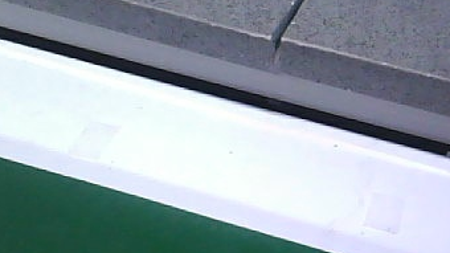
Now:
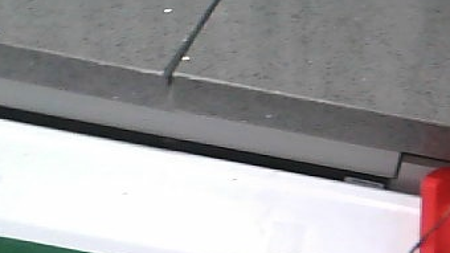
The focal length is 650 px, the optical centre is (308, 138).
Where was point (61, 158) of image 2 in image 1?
[169, 114]
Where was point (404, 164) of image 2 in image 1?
out of view
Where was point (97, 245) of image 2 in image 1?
[202, 204]
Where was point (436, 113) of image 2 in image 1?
out of view
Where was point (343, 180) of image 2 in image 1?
[446, 155]
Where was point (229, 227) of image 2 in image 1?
[328, 195]
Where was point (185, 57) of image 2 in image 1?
[293, 22]
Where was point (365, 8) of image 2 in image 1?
out of view
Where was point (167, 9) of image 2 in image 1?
out of view
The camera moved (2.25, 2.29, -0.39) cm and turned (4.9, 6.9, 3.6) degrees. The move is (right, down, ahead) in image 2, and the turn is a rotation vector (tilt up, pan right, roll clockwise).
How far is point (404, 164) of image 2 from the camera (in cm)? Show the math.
Same point in image 1: out of view, so can't triangulate
Depth ≈ 62.4 cm
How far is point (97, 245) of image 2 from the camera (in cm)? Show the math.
Same point in image 1: (202, 204)
Lens distortion: small
With the camera's turn undone = (202, 204) rotated by (-4.9, -6.9, -3.6) degrees = (124, 273)
Shift in y = 273 − 245 = 28 px
Pixels from centre = 273 − 138 = 135 px
Depth = (focal length × move down − pixels from centre × move ahead) ÷ shift = (650 × 2.29 − 135 × (-0.39)) ÷ 28 = (1488.5 − (-52.65)) ÷ 28 = 1541.15 ÷ 28 = 55.0 cm
